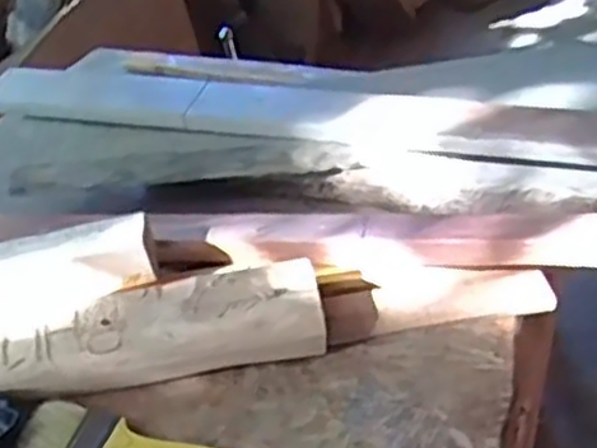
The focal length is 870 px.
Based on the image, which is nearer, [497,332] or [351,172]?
[497,332]

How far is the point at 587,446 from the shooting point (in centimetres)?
139.0

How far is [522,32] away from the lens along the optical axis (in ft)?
8.765

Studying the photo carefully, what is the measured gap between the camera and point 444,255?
0.713 metres

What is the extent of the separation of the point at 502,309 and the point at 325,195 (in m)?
0.227

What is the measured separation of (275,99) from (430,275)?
0.817 ft

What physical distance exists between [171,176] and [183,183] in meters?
0.032

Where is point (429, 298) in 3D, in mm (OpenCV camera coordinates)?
(112, 64, 736)

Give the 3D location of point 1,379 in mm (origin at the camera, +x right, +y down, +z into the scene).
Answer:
(-217, 115, 635)

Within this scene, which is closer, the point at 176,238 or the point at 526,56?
the point at 176,238

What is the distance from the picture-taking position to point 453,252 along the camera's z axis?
71.3 centimetres

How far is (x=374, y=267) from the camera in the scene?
2.410ft

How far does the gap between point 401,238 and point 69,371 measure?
11.18 inches

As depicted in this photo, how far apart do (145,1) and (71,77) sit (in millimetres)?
782

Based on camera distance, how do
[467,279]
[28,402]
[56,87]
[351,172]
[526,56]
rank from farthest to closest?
[526,56], [56,87], [351,172], [467,279], [28,402]

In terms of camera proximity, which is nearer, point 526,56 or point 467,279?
point 467,279

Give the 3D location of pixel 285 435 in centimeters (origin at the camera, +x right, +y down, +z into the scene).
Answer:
(-0.9, 15.2, 61.6)

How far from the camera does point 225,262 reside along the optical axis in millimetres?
756

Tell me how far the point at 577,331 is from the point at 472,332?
36.89 inches

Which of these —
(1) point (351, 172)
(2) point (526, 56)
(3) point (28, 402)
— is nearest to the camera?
(3) point (28, 402)

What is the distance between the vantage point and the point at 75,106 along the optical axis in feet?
2.983

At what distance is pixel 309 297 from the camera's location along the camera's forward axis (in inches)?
26.63

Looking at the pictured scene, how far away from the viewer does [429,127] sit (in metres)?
0.800
